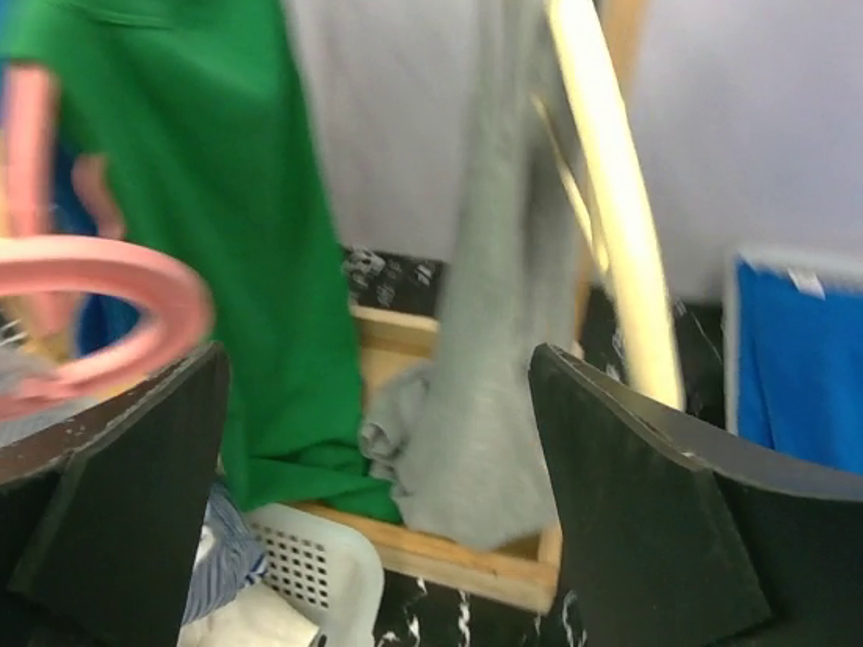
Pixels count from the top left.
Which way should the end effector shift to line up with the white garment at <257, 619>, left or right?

left

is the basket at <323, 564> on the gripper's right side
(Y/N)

N

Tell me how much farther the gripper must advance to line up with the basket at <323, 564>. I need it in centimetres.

4.6 centimetres

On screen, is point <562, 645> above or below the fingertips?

below

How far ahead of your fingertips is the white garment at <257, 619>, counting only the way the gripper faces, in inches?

0.5 inches

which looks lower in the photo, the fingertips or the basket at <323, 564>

the basket at <323, 564>

